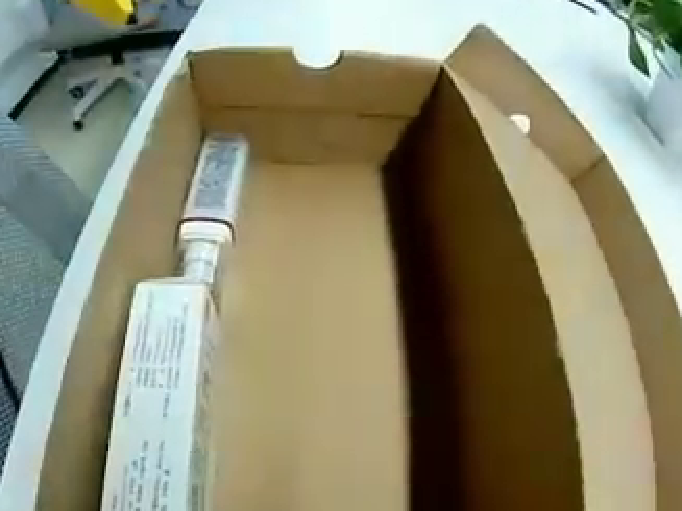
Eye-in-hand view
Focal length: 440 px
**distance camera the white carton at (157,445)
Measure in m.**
0.120 m

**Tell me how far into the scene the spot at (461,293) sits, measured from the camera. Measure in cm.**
20.9 cm

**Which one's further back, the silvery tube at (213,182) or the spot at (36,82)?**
the spot at (36,82)

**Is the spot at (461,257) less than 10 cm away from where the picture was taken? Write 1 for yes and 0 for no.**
0

